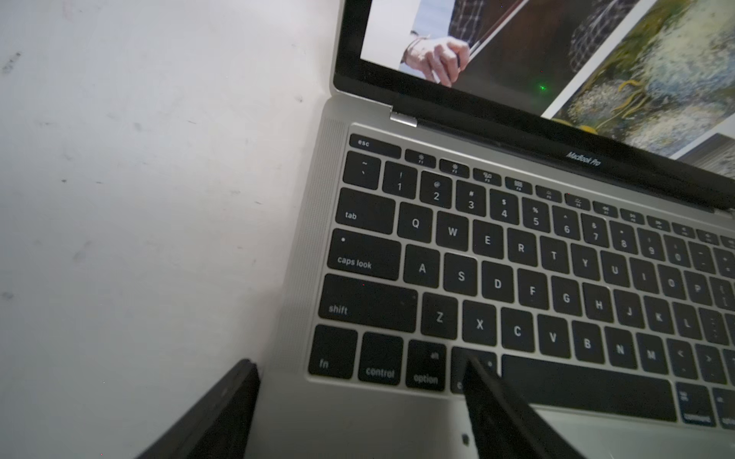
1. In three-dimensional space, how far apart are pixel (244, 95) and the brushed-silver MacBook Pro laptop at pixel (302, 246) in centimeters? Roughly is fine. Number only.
8
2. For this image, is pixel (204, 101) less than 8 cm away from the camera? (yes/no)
No
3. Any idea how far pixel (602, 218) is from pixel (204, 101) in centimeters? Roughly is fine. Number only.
22
